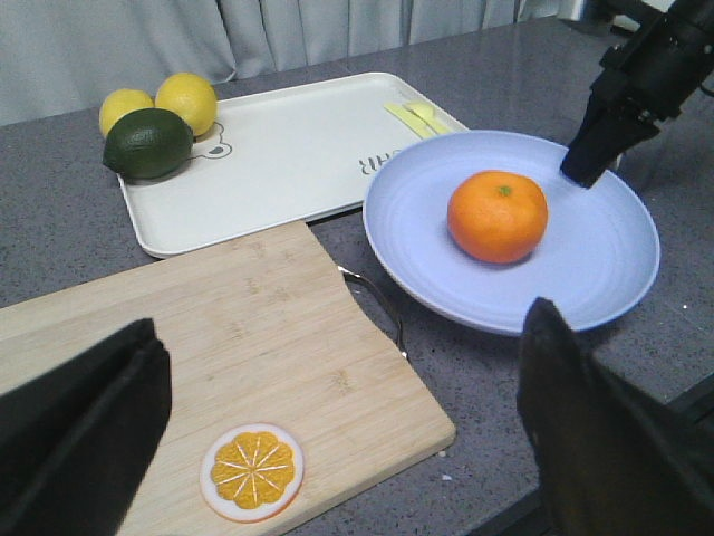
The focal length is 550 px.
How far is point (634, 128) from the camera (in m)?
0.439
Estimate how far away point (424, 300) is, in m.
0.391
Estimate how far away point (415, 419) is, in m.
0.344
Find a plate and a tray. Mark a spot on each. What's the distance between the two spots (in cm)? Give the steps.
Plate: at (594, 262), depth: about 45.8 cm
Tray: at (293, 153), depth: about 61.2 cm
Offset in the image plane: about 29.2 cm
Depth offset = 61.2 - 45.8 = 15.4 cm
Total distance = sqrt(offset in the image plane^2 + depth offset^2) = sqrt(29.2^2 + 15.4^2) = 33.0 cm
